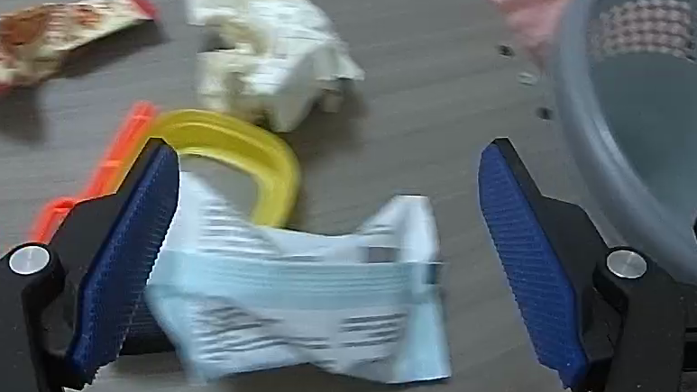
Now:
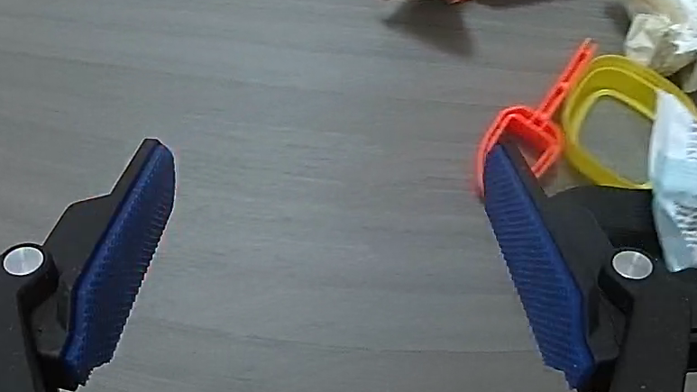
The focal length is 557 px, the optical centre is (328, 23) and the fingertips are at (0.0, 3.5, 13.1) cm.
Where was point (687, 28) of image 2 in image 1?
[269, 55]
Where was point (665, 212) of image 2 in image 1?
[182, 316]
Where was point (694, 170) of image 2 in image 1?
[207, 267]
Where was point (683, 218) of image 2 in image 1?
[208, 320]
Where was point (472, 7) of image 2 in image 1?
[51, 84]
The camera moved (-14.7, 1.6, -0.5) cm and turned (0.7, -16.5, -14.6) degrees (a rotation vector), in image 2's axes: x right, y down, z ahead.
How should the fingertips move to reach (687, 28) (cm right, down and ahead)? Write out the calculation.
Match in image 1: (269, 55)
Lens distortion: too large to triangulate
Estimated depth ≈ 24.7 cm
Right of the camera ≈ 18.8 cm
Down from the camera ≈ 0.3 cm
Offset = (right, down, depth) - fingertips = (18.8, 0.3, 24.7) - (0.0, 3.5, 13.1) = (18.8, -3.2, 11.6) cm
Is that point where the fingertips would close? no
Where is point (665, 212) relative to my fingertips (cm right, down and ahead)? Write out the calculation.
Match in image 1: (182, 316)
Lens distortion: too large to triangulate
Estimated depth ≈ 16.6 cm
Right of the camera ≈ 12.2 cm
Down from the camera ≈ 6.8 cm
Offset = (right, down, depth) - fingertips = (12.2, 6.8, 16.6) - (0.0, 3.5, 13.1) = (12.2, 3.3, 3.5) cm
Is that point where the fingertips would close? no
